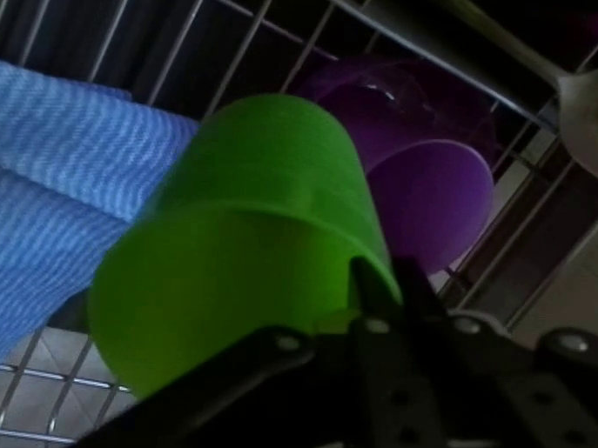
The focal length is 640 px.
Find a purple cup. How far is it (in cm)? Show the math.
Location: (424, 210)
Opposite edges: (368, 56), (476, 239)
Apparent size = √((476 − 368)² + (239 − 56)²) = 212 px
Real size ≈ 10.1 cm
Depth = focal length × real size / apparent size = 640 × 10.1 / 212 = 30.5 cm
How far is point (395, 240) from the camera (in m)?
0.313
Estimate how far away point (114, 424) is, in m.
0.098
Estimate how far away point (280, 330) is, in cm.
12.3
